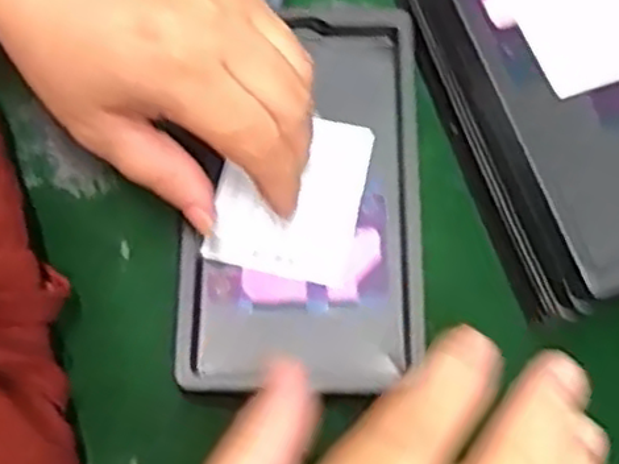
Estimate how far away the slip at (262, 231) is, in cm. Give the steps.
Endpoints: (315, 116), (277, 277)
Physical span ≈ 6.7 cm
Span in pixels = √((315 - 277)² + (277 - 116)²) = 165 px
Focal length ≈ 830 px
Distance from the camera = focal length · physical span / span in pixels = 830 · 6.7 / 165 = 33.7 cm
